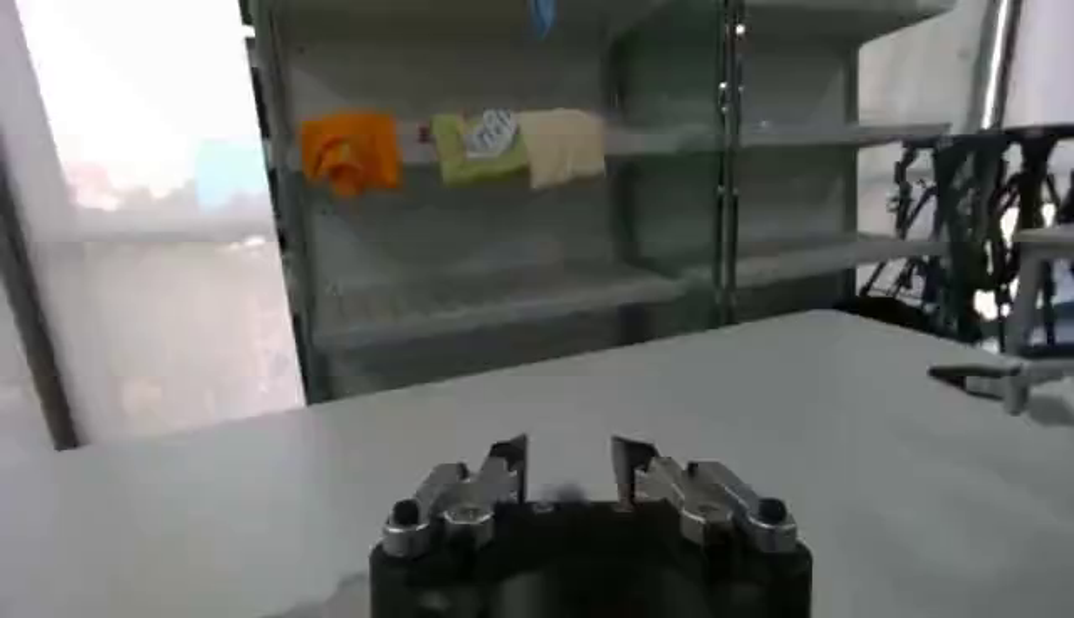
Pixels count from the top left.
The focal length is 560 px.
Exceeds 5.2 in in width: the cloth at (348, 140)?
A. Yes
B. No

A

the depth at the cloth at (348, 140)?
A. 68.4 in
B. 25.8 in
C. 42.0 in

C

